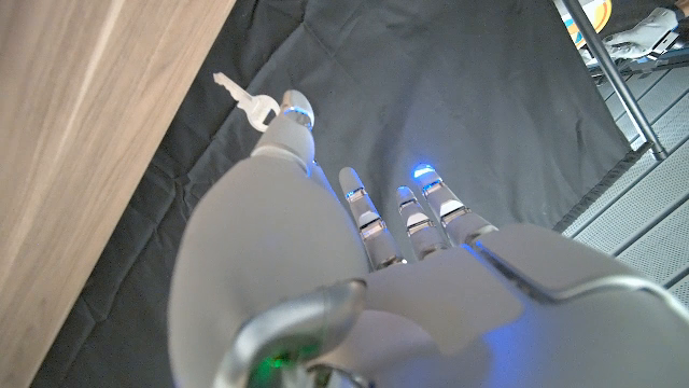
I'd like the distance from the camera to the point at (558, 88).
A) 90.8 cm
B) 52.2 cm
B
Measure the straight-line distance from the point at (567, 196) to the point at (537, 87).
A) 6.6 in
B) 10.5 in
B
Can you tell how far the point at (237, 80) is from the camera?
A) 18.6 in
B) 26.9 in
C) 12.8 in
A
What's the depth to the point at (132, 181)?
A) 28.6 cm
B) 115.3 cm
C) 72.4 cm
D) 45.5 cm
D
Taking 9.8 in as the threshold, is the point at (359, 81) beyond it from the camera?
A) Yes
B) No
A
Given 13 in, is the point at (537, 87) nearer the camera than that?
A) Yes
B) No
B
